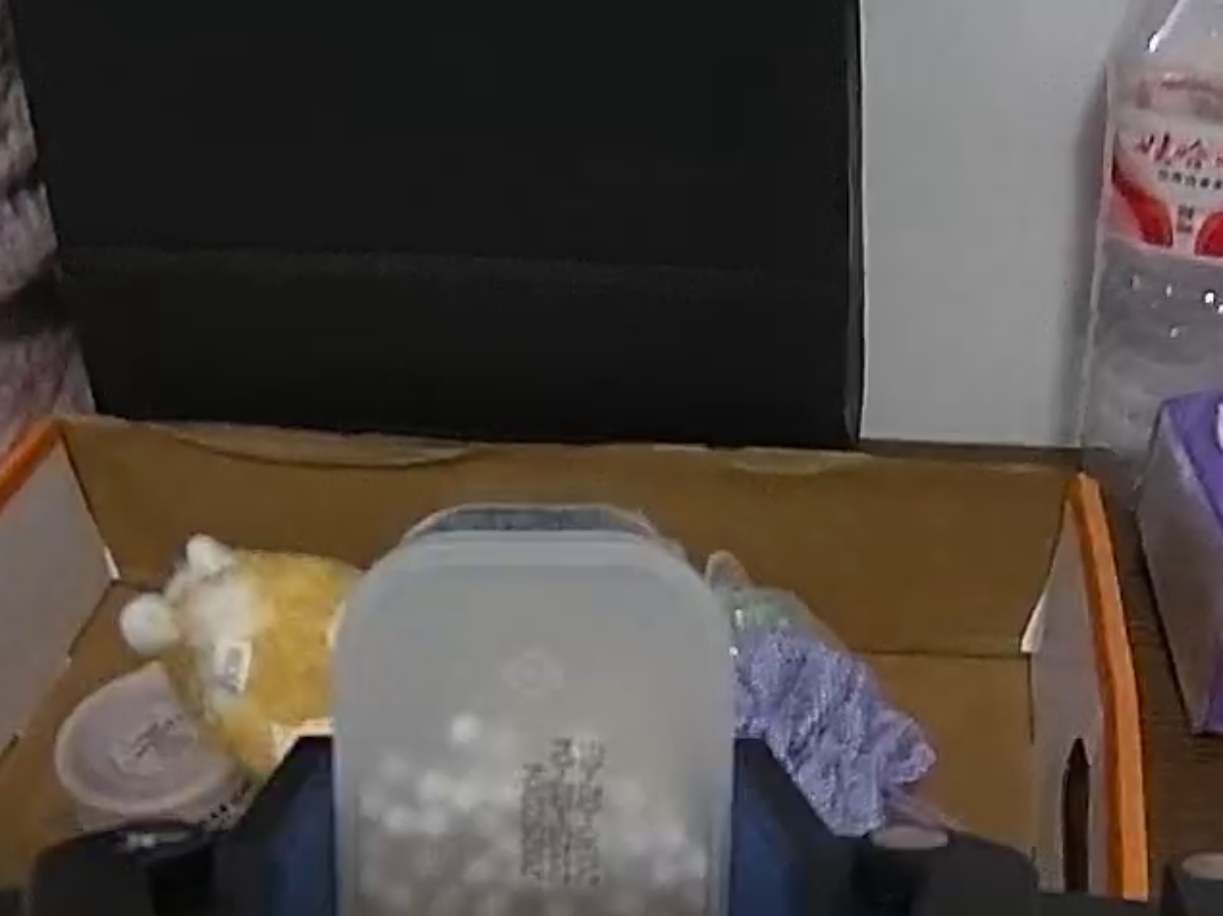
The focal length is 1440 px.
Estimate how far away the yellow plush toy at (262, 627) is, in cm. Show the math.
Real size ≈ 4.9 cm
Edges: (185, 705), (331, 559)
Apparent size = √((331 − 185)² + (705 − 559)²) = 206 px
Depth = focal length × real size ÷ apparent size = 1440 × 4.9 ÷ 206 = 34.3 cm
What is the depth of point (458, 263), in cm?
41.5
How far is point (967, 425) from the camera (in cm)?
54.5
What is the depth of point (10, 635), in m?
0.43
